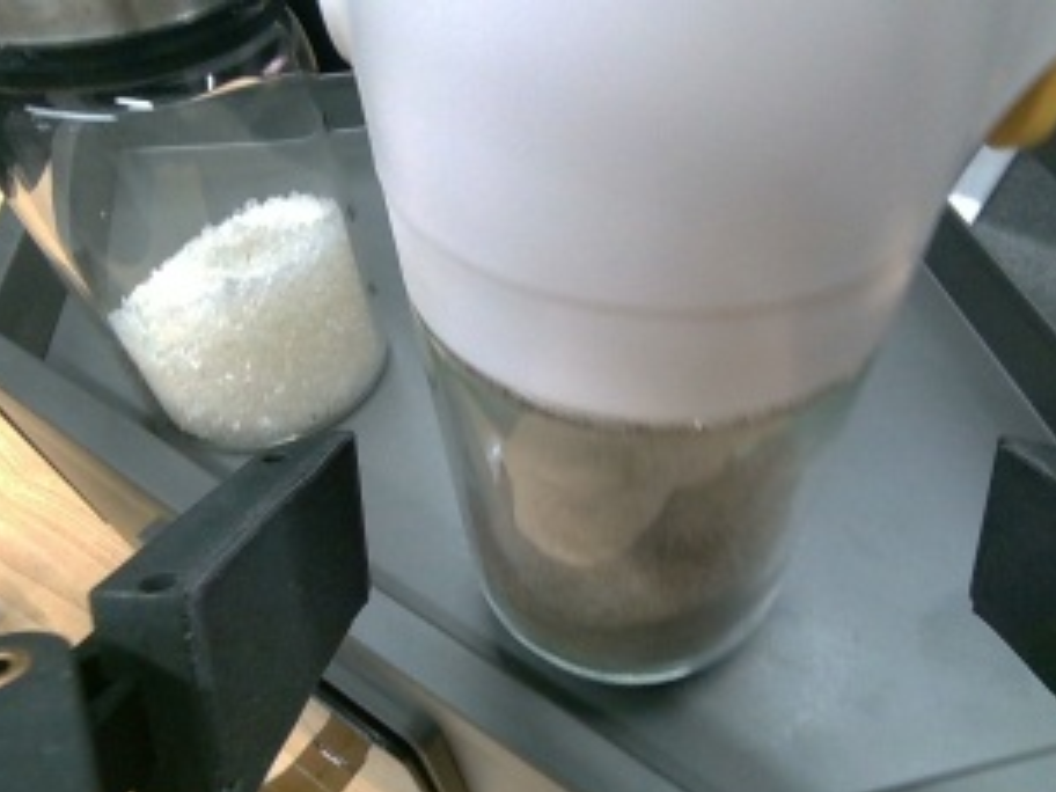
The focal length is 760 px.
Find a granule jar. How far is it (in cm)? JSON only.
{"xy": [137, 109], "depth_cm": 14.2}
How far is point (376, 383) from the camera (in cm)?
21.3
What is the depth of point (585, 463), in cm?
10.9
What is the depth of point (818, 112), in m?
0.072
